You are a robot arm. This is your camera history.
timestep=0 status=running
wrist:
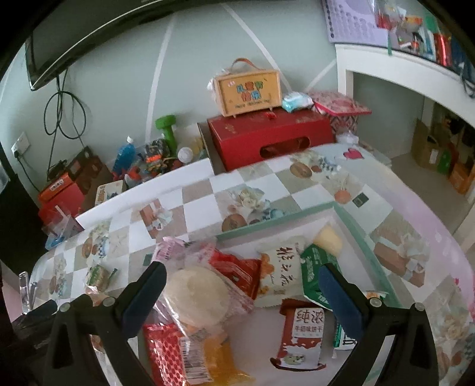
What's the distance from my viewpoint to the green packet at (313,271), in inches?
6.1
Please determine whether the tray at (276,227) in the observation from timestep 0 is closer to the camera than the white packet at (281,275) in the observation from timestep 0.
nope
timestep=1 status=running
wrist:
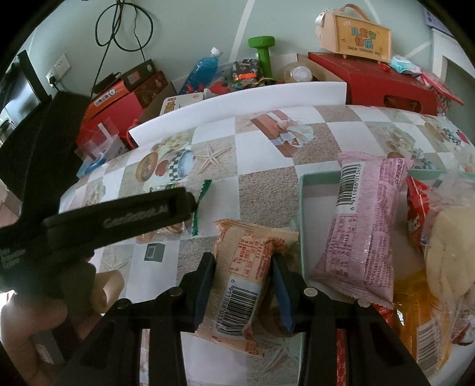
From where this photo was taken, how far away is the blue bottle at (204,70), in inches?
14.8
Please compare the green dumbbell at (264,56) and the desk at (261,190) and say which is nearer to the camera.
desk
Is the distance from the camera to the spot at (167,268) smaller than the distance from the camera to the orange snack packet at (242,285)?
nope
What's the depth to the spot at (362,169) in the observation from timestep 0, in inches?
12.3
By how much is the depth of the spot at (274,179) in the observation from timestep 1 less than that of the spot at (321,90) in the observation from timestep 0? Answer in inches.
16.7
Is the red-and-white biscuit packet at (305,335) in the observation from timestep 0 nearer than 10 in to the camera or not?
yep
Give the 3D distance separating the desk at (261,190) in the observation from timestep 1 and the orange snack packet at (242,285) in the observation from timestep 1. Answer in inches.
3.9
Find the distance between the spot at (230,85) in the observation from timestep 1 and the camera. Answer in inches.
14.9
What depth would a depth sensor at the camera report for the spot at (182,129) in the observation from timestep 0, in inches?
23.1
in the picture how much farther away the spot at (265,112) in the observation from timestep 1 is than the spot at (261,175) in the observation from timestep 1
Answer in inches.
2.1
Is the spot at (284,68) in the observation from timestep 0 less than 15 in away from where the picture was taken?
nope
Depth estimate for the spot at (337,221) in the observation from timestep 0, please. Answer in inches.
9.3
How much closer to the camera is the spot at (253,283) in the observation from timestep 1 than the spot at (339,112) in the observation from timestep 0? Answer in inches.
12.5
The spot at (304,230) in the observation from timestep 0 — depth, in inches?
9.7
